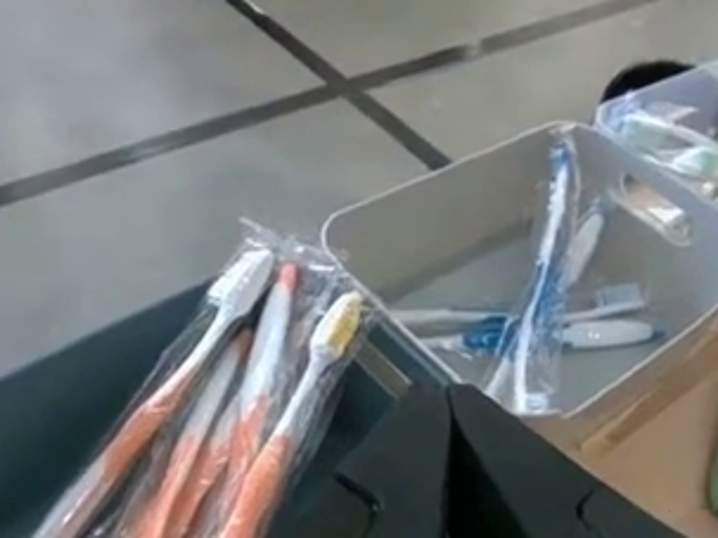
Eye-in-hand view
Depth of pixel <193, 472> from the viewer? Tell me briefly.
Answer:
Roughly 28.2 cm from the viewpoint.
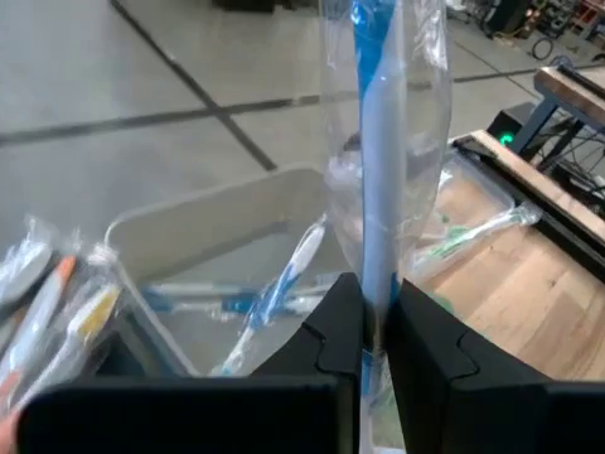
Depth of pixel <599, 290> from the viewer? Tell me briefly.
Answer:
Roughly 50.9 cm from the viewpoint.
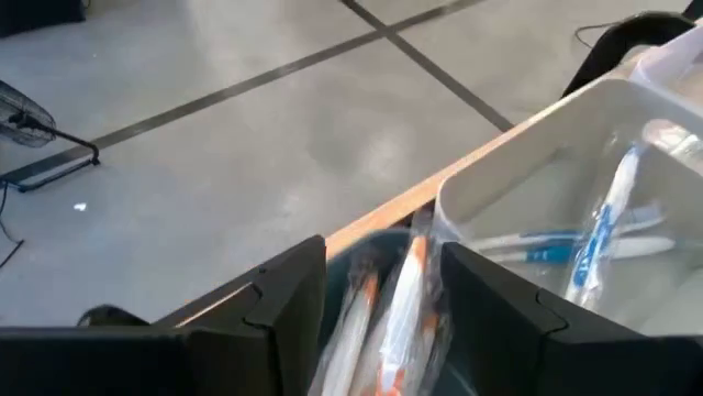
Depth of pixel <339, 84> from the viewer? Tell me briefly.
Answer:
Roughly 169.6 cm from the viewpoint.
